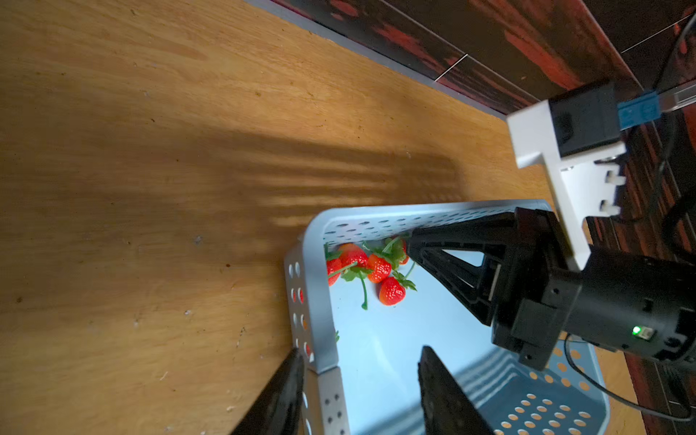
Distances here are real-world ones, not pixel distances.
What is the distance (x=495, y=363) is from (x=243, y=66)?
40.0 cm

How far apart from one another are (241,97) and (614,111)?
0.771ft

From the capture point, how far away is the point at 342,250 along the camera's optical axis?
203mm

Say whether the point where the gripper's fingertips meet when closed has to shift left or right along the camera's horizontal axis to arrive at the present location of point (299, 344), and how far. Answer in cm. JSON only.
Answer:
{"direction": "left", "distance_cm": 3.3}

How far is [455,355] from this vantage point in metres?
0.266

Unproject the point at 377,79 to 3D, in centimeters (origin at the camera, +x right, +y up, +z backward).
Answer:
(3.1, 15.8, -29.8)

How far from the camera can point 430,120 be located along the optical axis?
0.340 metres

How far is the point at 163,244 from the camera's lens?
0.492 ft

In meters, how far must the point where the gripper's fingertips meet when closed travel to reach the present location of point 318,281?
0.034

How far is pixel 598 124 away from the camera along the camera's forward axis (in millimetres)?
120

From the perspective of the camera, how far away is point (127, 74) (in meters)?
0.160

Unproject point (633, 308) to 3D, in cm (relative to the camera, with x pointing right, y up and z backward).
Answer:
(15.6, -4.7, -13.5)

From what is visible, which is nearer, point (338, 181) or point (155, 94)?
point (155, 94)

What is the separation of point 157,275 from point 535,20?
0.456m

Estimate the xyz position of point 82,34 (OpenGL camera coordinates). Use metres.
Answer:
(-0.168, 0.107, -0.152)

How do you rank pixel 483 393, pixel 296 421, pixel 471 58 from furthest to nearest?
pixel 471 58 > pixel 483 393 > pixel 296 421

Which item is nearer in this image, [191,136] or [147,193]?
[147,193]

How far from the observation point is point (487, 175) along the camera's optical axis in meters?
0.396

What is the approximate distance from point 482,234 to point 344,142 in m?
0.150

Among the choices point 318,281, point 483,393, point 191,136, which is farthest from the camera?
point 483,393

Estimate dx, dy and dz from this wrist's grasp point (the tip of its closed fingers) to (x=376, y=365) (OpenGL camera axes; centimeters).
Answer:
(2.0, -6.8, -11.4)

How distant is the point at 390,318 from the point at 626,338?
152 millimetres

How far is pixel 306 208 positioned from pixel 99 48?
0.163m

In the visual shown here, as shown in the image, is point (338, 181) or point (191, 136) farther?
point (338, 181)

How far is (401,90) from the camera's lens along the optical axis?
0.319 metres

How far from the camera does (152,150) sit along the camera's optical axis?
15.8 centimetres

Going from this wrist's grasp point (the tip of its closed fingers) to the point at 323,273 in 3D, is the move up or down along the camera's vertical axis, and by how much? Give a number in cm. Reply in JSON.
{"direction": "up", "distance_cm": 2.6}
